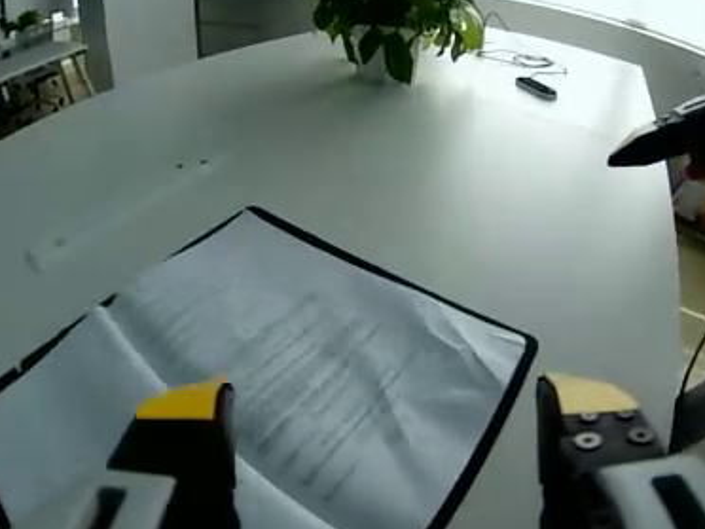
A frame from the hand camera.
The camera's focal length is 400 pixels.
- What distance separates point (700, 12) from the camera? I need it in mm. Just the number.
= 1170
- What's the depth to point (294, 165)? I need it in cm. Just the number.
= 49.7
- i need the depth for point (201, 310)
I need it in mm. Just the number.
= 304
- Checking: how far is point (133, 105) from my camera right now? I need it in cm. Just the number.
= 70.7
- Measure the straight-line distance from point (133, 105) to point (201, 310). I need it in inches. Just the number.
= 25.3
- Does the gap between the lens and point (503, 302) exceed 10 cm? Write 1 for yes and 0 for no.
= 1
